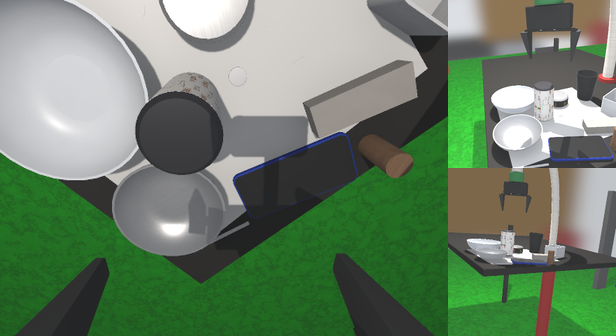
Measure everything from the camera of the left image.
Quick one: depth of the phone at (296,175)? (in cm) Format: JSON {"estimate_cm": 34.4}
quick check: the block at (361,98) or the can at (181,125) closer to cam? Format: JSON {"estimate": "can"}
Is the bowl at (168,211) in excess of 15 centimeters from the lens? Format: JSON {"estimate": true}
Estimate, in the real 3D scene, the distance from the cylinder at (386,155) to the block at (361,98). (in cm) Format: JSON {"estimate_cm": 6.8}
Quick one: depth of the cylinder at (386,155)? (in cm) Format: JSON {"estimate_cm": 28.8}
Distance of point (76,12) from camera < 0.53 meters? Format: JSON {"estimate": true}
